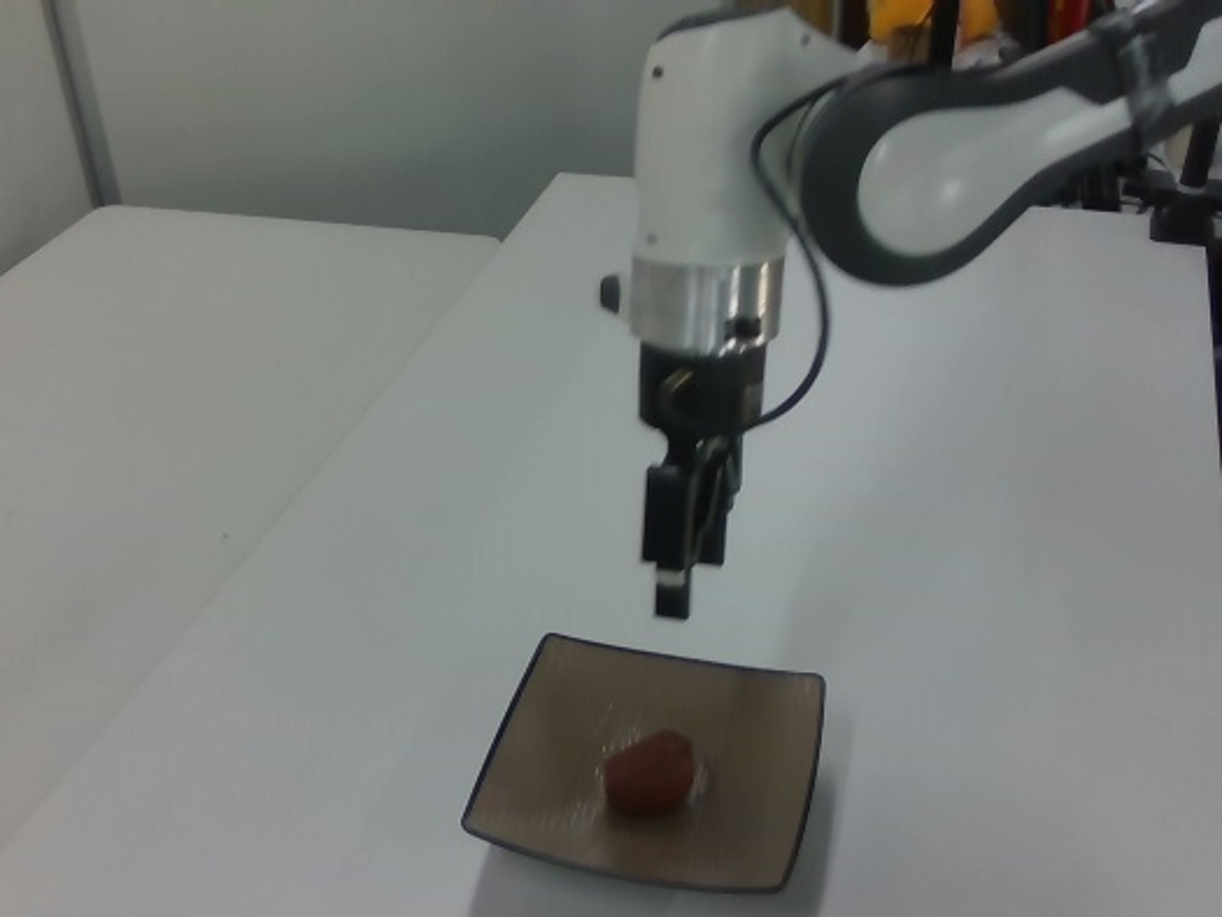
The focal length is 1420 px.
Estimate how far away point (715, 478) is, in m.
0.851
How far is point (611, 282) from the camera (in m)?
0.873
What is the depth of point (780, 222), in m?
0.795
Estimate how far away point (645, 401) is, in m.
0.844
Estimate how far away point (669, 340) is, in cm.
80.8
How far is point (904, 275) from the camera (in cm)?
71.2
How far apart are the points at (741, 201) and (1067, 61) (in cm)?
17.3
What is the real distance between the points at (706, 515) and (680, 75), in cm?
25.0
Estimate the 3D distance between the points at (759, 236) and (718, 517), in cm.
21.0
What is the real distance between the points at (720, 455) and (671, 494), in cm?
7.8
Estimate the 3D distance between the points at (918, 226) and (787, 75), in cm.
13.1
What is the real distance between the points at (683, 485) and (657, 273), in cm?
12.0
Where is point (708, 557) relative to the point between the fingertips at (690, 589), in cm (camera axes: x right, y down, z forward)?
1.7, -2.1, 3.4
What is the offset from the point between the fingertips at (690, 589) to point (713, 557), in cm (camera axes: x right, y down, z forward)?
2.0, -2.1, 3.2
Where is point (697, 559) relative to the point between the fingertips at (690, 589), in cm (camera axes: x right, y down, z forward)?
1.0, -1.9, 3.8
